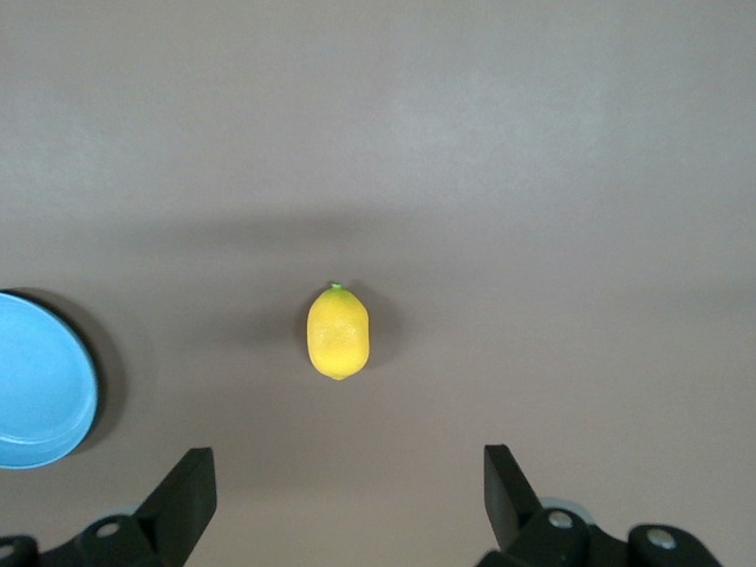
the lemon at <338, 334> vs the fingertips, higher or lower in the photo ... higher
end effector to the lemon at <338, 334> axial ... 25.2 cm
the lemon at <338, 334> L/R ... left
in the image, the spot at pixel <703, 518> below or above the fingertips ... below
